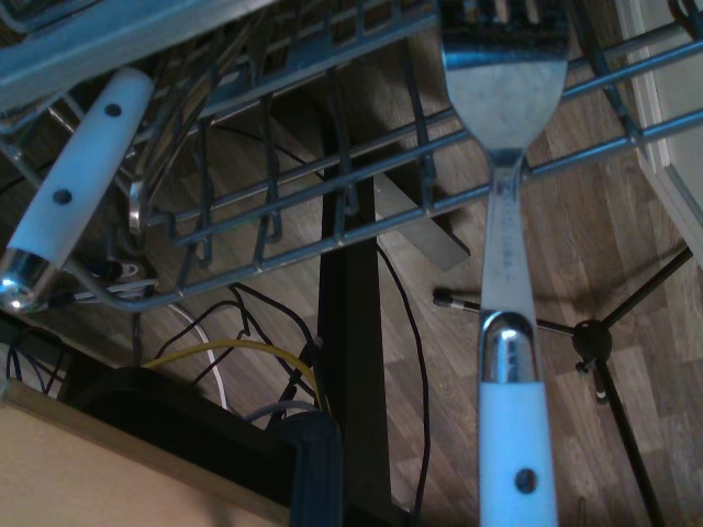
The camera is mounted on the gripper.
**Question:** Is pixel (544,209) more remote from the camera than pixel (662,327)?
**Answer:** no

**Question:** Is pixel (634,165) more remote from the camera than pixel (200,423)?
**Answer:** yes

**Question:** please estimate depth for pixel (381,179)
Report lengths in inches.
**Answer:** 45.3 inches

